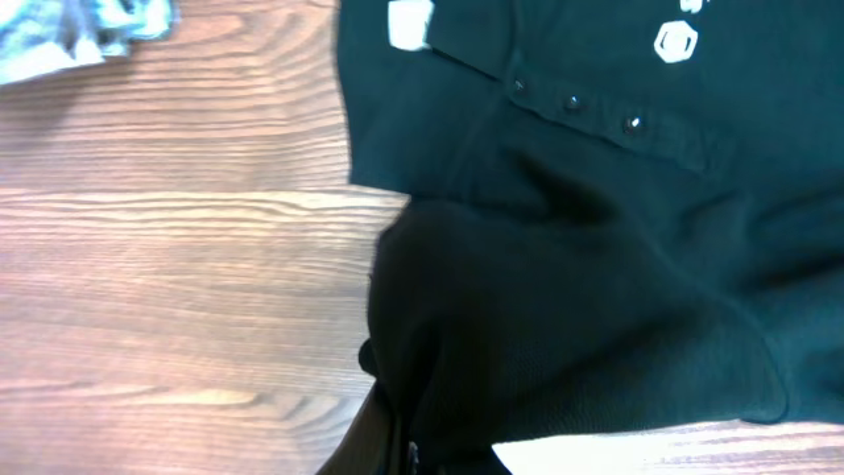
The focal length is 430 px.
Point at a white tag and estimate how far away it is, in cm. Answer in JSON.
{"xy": [405, 32], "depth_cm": 27.7}
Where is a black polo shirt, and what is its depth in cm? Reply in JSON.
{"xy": [604, 136], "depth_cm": 25.6}
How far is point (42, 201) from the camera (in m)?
0.340
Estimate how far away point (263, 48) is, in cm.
29.8
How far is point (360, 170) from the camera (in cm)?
30.0
